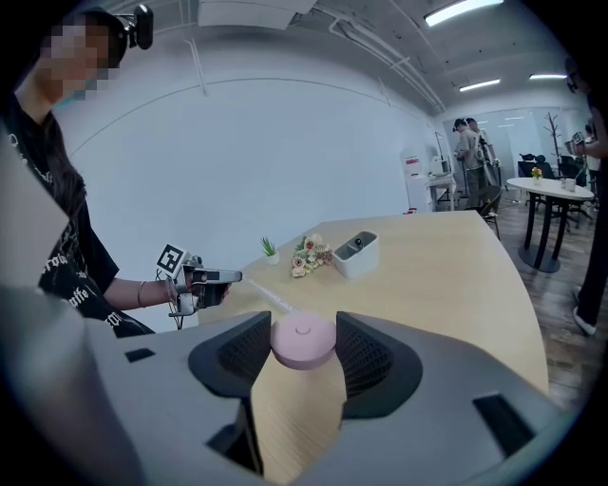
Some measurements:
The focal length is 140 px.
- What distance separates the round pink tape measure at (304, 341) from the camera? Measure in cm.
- 9.9 centimeters
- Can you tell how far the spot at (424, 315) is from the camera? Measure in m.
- 0.192 meters
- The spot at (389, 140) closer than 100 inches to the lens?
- yep
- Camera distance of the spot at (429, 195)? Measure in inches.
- 70.7 inches
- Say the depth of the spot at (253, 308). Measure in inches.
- 15.2 inches
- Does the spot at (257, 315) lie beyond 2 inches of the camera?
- yep
